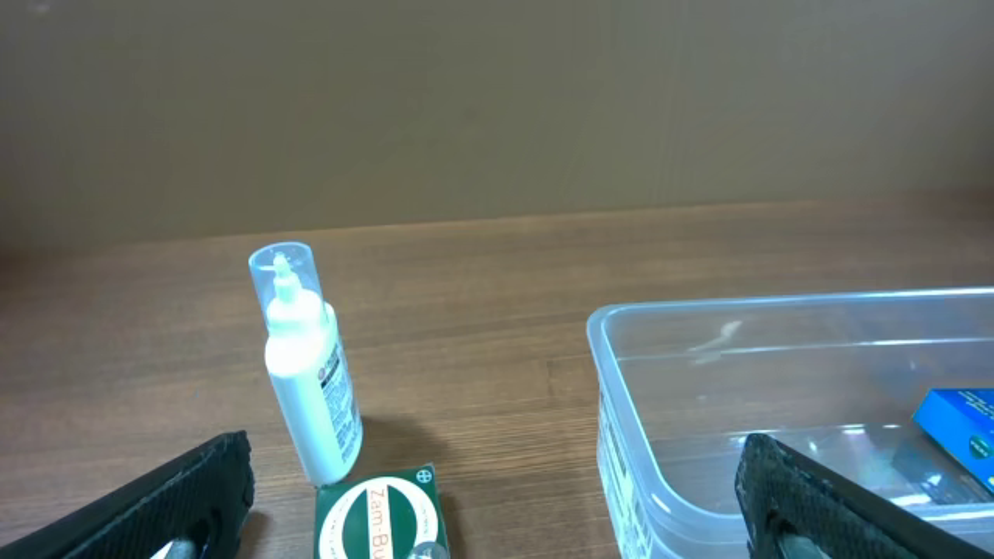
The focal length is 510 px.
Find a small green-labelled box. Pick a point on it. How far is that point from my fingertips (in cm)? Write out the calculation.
Where the fingertips would meet: at (494, 459), depth ≈ 9.5 cm
Small green-labelled box: at (378, 520), depth ≈ 24.0 cm
Forward = object depth - fingertip depth = 24.0 - 9.5 = 14.5 cm
Right of the fingertips ≈ -5.7 cm
Down from the fingertips ≈ 8.1 cm
Distance = √(forward² + right² + down²) = √(14.5² + (-5.7)² + 8.1²) = 17.6 cm
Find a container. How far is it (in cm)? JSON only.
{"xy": [809, 370], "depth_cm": 30.2}
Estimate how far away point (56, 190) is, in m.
0.55
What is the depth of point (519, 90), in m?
0.55
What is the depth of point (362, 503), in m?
0.25
